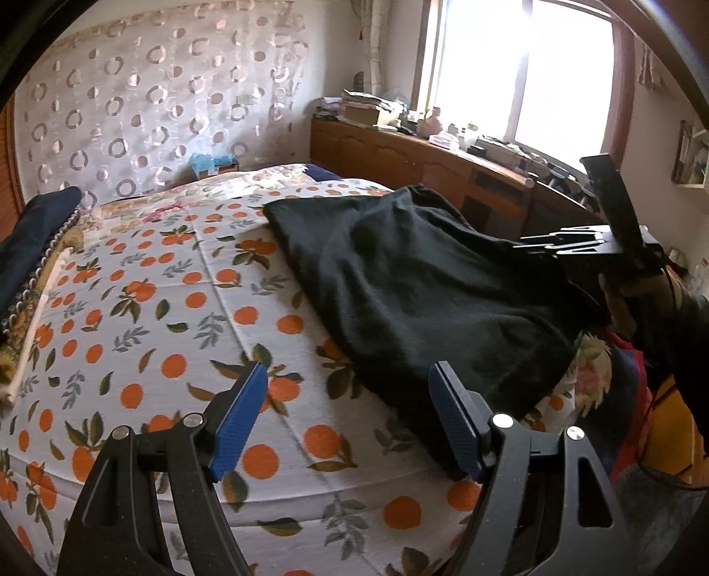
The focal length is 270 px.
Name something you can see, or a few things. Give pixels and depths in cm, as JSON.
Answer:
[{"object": "orange-print sheet", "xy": [146, 310], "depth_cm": 19.3}, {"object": "wooden cabinet", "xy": [421, 164], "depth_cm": 139.5}, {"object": "black garment", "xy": [421, 283], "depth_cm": 23.9}]

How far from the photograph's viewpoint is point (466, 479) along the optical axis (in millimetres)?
123

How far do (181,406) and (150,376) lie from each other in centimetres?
3.7

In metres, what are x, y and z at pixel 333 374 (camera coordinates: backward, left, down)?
(-0.175, 0.009, 0.051)

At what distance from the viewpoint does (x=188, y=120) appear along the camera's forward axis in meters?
1.364

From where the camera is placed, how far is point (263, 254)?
0.272m

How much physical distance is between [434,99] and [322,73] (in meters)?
0.936

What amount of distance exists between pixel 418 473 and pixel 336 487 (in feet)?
0.151

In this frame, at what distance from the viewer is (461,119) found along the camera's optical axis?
1.386 m

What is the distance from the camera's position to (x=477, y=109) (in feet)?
4.329

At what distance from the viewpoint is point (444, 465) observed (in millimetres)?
129

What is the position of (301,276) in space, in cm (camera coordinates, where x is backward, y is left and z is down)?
(-24.0, 4.0, -1.8)

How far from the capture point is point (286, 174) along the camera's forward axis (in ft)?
4.322

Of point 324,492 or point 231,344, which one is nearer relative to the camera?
point 324,492

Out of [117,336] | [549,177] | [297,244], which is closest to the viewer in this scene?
[117,336]

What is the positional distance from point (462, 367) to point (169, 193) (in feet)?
4.681

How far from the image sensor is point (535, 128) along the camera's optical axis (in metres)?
1.106

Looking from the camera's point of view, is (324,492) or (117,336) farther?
(117,336)
